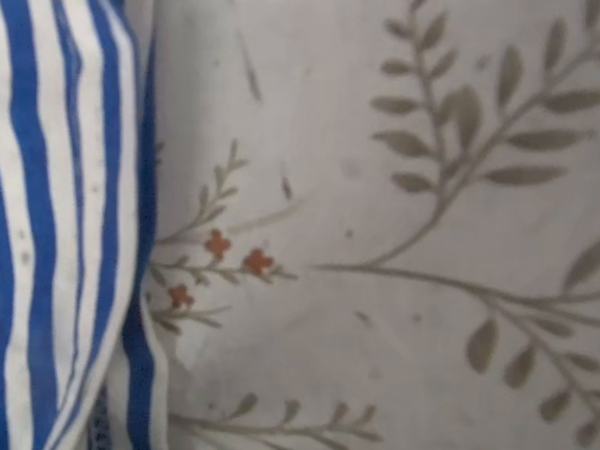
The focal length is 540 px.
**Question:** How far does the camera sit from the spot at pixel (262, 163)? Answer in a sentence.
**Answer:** The depth is 7.9 cm.

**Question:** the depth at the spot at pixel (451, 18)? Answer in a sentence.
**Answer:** The depth is 7.6 cm.

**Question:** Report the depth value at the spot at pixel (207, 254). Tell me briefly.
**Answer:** 8.2 cm.

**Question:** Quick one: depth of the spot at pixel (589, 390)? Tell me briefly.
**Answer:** About 8.4 cm.

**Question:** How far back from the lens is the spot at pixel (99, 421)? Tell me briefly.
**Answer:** 8.4 cm from the camera.

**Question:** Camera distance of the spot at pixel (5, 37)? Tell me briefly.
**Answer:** 7.2 cm, roughly.

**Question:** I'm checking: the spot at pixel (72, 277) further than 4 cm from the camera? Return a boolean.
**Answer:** True

